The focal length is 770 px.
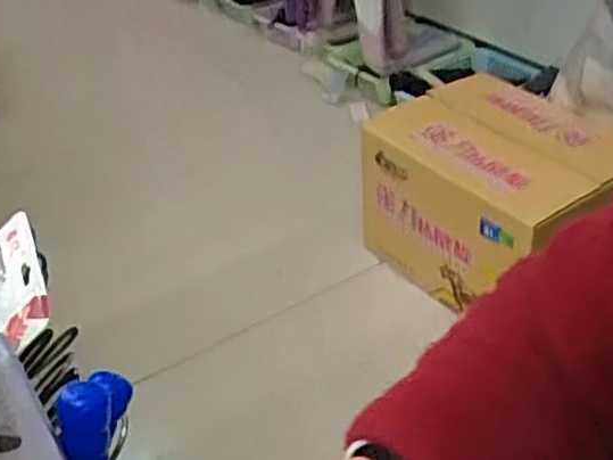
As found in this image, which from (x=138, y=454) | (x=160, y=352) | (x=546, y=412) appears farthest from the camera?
(x=160, y=352)

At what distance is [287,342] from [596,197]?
1.775 ft

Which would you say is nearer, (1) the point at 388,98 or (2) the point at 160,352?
(2) the point at 160,352

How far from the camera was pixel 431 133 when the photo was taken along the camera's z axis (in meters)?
1.30

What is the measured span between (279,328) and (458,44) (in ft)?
3.70

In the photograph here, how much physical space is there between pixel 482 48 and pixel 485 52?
0.107ft

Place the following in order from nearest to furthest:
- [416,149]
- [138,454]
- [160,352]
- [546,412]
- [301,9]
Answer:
1. [546,412]
2. [138,454]
3. [416,149]
4. [160,352]
5. [301,9]

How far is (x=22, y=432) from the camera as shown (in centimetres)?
46.8

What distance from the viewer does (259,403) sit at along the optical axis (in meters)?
1.25

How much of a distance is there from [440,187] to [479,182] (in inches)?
2.46

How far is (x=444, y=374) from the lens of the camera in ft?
1.21

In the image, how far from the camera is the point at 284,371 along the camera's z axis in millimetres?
1256

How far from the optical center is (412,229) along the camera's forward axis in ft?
4.35

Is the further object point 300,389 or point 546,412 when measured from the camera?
point 300,389

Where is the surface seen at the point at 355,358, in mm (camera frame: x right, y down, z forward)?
(81, 211, 1276)

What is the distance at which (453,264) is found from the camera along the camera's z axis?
1254 mm

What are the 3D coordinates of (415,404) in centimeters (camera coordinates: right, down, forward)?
(5.2, 8.3, 36.5)

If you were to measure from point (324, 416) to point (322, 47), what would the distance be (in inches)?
45.03

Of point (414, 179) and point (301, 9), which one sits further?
point (301, 9)

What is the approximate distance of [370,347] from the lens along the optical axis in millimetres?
1283

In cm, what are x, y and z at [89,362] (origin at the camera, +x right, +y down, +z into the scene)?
(-39.2, 23.9, 141.5)

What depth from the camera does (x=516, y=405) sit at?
14.15 inches

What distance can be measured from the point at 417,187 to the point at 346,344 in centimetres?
28.6
